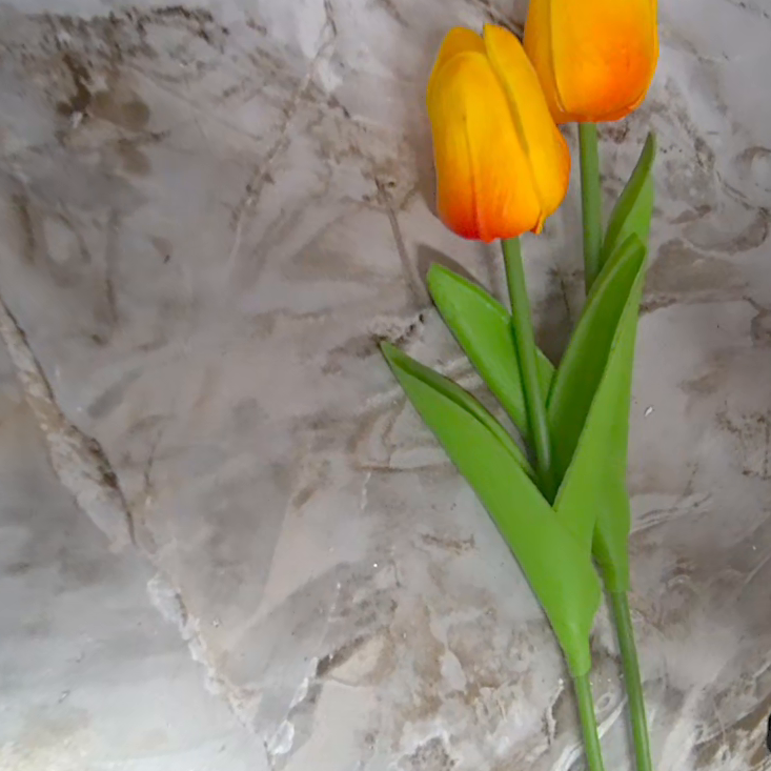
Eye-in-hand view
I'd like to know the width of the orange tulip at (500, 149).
Approximately 29 millimeters.

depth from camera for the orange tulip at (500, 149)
Depth: 166 millimeters.

